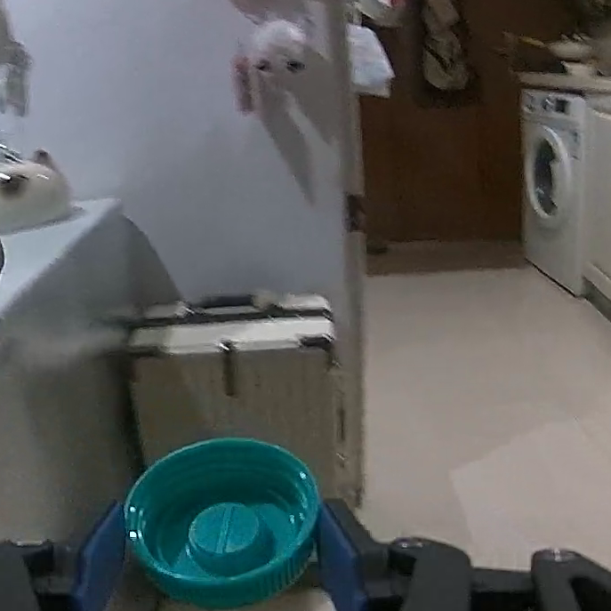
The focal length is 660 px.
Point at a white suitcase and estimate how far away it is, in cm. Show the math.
Pixel: (243, 365)
Endpoints: (133, 399), (342, 396)
Span in pixels = √((342 − 133)² + (399 − 396)²) = 209 px
True span ≈ 34.9 cm
Depth = focal length × true span ÷ span in pixels = 660 × 34.9 ÷ 209 = 110.2 cm
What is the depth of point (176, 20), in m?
1.08
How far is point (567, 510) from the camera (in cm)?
136.0
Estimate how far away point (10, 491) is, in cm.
63.5
